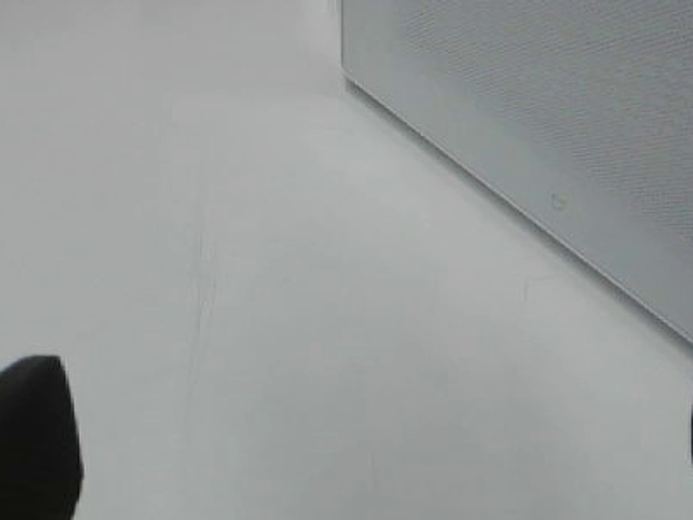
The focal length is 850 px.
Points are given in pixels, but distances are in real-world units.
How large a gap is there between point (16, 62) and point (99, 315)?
22.2 centimetres

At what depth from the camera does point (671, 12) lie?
0.317m

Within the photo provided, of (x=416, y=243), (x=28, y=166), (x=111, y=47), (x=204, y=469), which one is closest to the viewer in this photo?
(x=204, y=469)

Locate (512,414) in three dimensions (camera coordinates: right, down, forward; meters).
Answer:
(0.079, 0.073, 0.408)

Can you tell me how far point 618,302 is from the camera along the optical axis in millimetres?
445

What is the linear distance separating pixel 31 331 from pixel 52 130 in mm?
148

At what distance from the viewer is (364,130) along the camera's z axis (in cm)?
52.6

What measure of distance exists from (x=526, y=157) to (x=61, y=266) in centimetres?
25.5

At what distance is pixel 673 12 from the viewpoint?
317 millimetres

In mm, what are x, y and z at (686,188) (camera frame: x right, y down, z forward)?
(147, -31, 361)

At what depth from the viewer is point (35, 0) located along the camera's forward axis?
2.009 ft

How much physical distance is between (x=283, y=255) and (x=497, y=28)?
0.167 metres

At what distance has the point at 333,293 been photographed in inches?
17.82

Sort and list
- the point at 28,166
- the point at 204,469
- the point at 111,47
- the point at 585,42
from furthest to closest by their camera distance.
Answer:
1. the point at 111,47
2. the point at 28,166
3. the point at 204,469
4. the point at 585,42

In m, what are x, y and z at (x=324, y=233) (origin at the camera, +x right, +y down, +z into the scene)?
(-0.012, -0.015, 0.477)

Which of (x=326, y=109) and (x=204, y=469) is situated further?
(x=326, y=109)

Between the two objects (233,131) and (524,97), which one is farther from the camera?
(233,131)

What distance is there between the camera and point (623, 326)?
1.430 ft

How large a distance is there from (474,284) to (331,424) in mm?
108

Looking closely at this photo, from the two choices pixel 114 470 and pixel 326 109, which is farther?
pixel 326 109

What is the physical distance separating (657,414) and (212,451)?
8.23 inches

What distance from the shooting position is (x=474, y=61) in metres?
0.429

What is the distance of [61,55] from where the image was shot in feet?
1.885
